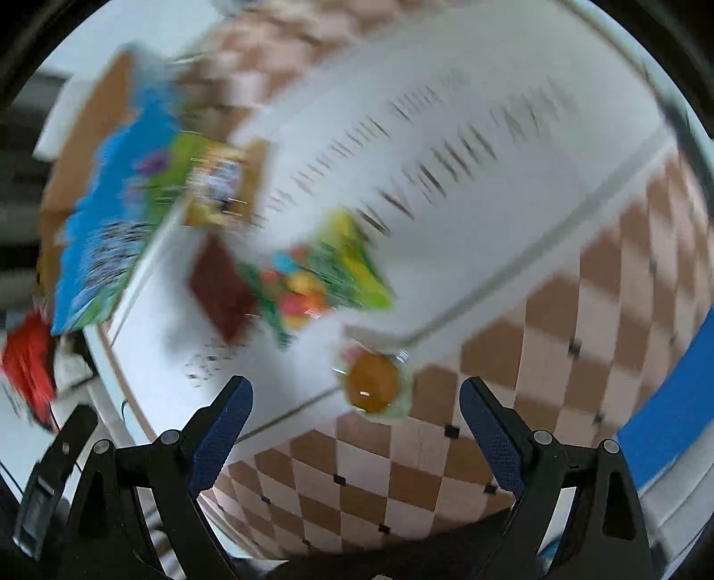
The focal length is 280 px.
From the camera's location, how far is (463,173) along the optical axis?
0.593 feet

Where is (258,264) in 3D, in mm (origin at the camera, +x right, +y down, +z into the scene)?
(-84, -34, 231)

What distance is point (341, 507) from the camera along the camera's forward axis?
0.245 meters

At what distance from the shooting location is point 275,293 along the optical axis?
0.227 metres

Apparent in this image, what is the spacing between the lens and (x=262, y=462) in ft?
0.861

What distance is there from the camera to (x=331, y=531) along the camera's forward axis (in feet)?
0.839

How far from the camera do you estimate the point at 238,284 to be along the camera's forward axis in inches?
9.38

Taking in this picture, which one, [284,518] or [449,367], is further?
[284,518]

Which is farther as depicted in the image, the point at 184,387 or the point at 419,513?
the point at 184,387

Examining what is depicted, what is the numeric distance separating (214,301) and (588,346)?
34.6cm

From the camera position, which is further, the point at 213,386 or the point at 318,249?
the point at 213,386

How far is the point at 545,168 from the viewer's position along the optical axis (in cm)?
16.2

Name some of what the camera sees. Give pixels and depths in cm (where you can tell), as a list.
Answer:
- green bag (321, 275): 20.9 cm
- brown packet (221, 286): 24.4 cm
- yellow bag (222, 188): 19.5 cm
- blue carton (110, 214)
- round orange snack (372, 384): 20.6 cm

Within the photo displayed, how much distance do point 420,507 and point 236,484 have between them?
0.769ft

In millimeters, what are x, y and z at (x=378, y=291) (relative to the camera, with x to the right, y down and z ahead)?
(17, -9, 205)

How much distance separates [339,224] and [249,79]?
0.216m

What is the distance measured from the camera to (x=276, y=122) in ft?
0.696

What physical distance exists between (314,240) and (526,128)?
0.204m
